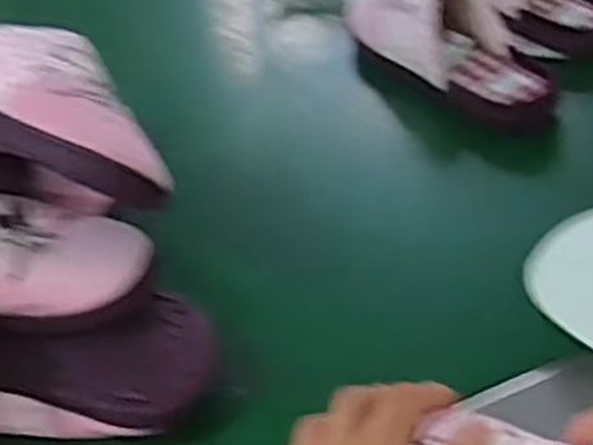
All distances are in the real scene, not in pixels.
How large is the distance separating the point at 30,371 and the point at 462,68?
1.385 feet

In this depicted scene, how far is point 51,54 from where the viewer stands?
0.564 m

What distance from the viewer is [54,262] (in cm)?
54.3

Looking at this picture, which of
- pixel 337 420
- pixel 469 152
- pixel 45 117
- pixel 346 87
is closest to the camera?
pixel 337 420

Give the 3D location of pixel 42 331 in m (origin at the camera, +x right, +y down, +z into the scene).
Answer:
(-0.157, 0.068, 0.551)

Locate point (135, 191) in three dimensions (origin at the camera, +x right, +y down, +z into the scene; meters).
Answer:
(-0.099, -0.019, 0.549)

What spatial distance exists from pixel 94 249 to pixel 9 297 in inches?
2.23

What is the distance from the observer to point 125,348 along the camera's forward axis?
0.546 metres

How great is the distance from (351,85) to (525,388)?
1.364 feet

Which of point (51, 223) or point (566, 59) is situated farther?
point (566, 59)

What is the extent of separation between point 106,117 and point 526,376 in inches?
11.83

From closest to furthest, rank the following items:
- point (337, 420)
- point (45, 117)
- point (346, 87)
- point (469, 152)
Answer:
point (337, 420) → point (45, 117) → point (469, 152) → point (346, 87)

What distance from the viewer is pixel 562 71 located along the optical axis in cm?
75.3

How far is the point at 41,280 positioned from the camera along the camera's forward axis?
53.6 centimetres

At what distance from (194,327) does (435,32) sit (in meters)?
0.333

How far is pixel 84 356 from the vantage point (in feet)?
1.777

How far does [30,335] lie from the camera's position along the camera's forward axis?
55.0cm

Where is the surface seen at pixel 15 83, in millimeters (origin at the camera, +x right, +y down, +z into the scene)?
(-166, -83, 535)

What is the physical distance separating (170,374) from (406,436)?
179 mm

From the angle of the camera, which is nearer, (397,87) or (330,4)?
(397,87)

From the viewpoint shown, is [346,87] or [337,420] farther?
[346,87]

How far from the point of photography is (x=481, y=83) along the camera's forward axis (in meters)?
0.718

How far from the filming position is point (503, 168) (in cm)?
72.4
